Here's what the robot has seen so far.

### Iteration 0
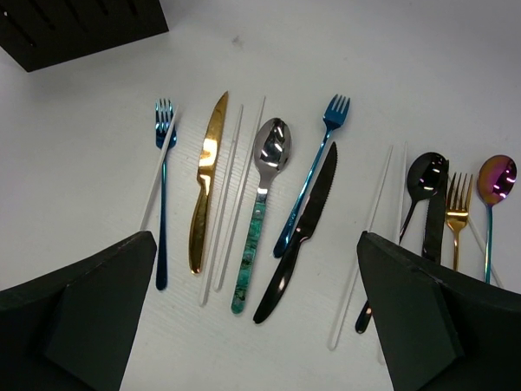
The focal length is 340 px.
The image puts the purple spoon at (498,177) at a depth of 36.5 centimeters.
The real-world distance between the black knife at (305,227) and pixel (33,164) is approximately 31.8 centimeters.
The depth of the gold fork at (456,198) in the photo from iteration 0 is 37.4 centimeters.

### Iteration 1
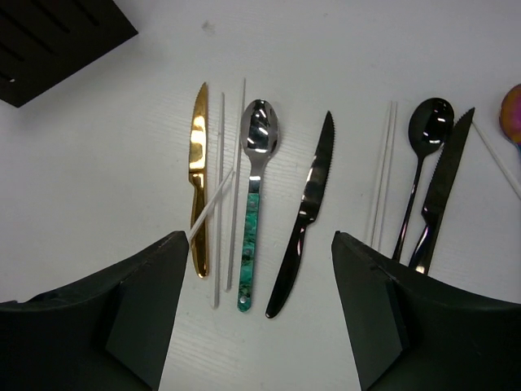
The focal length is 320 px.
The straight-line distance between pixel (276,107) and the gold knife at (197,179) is 11.6 centimeters.

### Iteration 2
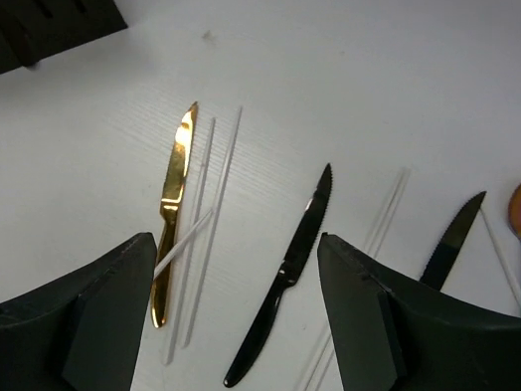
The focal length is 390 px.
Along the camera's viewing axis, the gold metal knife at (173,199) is 36.7 centimeters out.

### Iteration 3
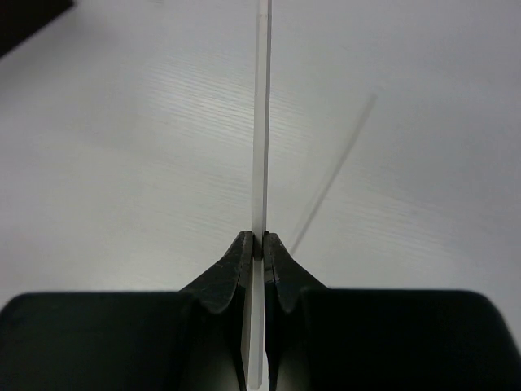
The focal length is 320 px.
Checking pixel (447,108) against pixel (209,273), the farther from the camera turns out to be pixel (447,108).
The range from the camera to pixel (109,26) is 34.3 centimeters.
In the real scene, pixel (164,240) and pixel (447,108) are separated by 28.8 centimeters, point to point.
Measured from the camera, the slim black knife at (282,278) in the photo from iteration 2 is 34.7 centimeters away.

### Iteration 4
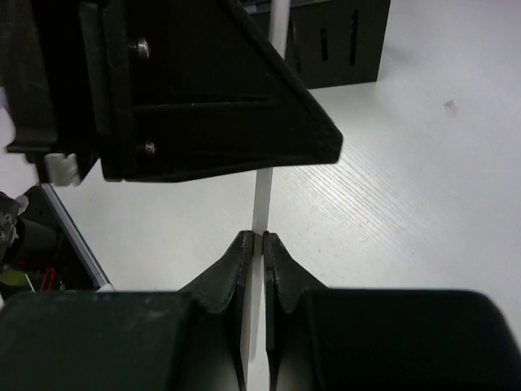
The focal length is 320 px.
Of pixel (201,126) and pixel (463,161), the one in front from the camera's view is pixel (201,126).
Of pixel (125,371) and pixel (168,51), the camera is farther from pixel (168,51).
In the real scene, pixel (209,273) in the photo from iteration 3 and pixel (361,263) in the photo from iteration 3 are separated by 22.1 centimeters, point to point.
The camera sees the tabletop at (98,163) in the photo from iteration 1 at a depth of 37.4 centimeters.
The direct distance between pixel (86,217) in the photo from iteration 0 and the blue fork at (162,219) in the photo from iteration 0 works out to 8.5 centimeters.
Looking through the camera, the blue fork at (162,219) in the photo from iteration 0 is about 36.6 centimeters away.
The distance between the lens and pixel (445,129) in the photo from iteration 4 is 36.2 centimeters.
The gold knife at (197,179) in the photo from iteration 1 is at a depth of 34.6 centimeters.
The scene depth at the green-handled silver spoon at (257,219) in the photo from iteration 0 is 35.8 centimeters.
